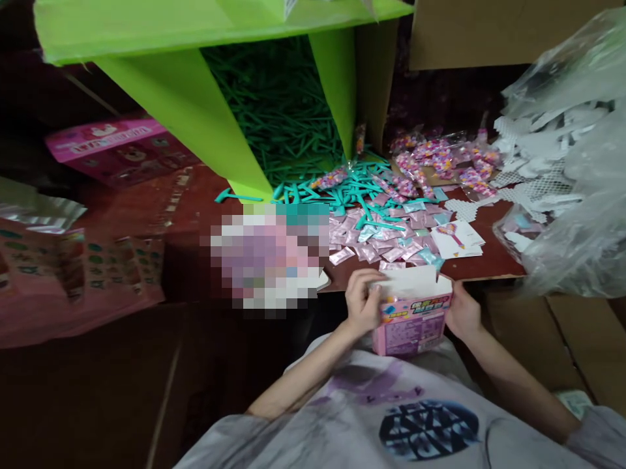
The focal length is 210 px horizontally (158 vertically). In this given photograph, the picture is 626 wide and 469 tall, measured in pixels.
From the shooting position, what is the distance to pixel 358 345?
427 mm

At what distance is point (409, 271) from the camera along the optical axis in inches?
12.63

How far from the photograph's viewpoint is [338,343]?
11.93 inches

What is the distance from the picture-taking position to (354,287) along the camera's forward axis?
30.3 cm

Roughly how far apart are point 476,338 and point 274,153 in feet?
2.355

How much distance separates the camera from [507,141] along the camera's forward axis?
403mm

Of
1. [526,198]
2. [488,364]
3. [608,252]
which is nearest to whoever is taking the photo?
[488,364]

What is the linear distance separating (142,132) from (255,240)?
42.5 centimetres

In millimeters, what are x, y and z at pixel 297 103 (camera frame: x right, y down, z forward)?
(-37, -467, 585)

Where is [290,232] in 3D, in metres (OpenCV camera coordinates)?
(-0.046, -0.005, 0.499)

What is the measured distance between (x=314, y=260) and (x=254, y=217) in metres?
0.195

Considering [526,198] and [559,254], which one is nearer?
[559,254]

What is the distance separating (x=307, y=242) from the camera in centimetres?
48.0

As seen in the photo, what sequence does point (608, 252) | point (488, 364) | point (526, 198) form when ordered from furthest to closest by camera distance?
1. point (526, 198)
2. point (608, 252)
3. point (488, 364)

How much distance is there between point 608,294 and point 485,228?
26.2 centimetres

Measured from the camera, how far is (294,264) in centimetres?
48.1

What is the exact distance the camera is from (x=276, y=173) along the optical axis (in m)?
0.595

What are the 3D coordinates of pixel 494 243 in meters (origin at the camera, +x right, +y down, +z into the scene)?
(0.407, 0.027, 0.383)

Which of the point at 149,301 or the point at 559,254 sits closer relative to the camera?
the point at 559,254

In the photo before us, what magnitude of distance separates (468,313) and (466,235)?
0.751 feet

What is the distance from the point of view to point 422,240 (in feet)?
1.390

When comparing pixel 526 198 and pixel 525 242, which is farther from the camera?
pixel 526 198

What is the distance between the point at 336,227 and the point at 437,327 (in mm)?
333
